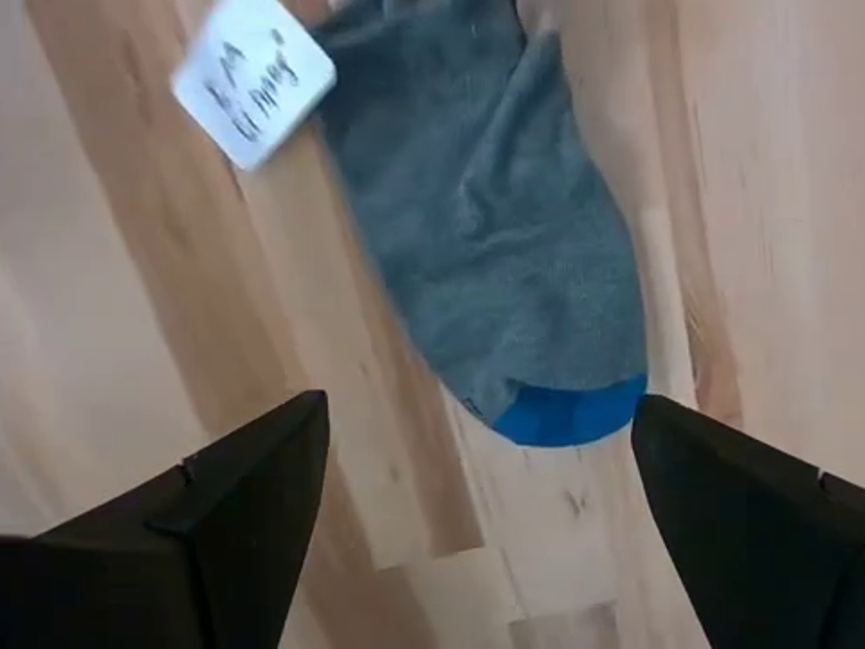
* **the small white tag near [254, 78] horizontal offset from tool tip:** 6 centimetres left
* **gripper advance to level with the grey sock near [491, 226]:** 9 centimetres
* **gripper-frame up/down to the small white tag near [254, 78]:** 7 centimetres up
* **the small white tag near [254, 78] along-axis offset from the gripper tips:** 9 centimetres
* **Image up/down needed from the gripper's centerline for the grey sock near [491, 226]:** Up
